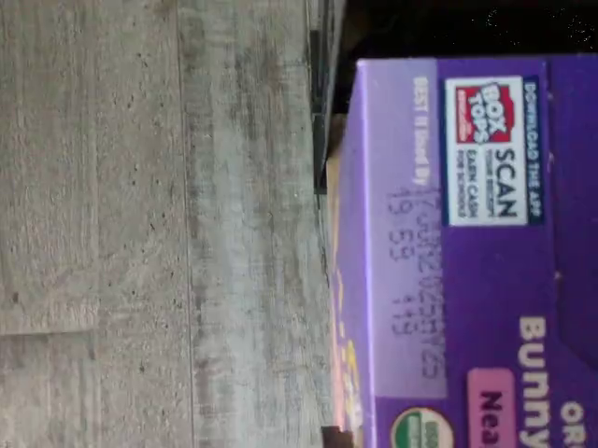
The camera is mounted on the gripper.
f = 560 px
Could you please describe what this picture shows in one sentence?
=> A purple box with a Box Tops label, a stamped best-by date and the word "Bunny" is seen up close on the right, with a grey wood-plank floor on the left.
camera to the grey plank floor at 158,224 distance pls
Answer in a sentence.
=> From the lens, the grey plank floor at 158,224 is about 36.7 centimetres away.
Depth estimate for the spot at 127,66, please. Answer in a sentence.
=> Measured from the camera, the spot at 127,66 is 37.5 centimetres away.
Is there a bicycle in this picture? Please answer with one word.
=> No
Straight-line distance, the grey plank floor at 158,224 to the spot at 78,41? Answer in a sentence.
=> The grey plank floor at 158,224 and the spot at 78,41 sit about 13.4 centimetres from each other.
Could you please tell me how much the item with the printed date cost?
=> I can't tell its price from the photo.
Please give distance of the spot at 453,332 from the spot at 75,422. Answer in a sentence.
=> Between the spot at 453,332 and the spot at 75,422, the distance is 32.8 centimetres.
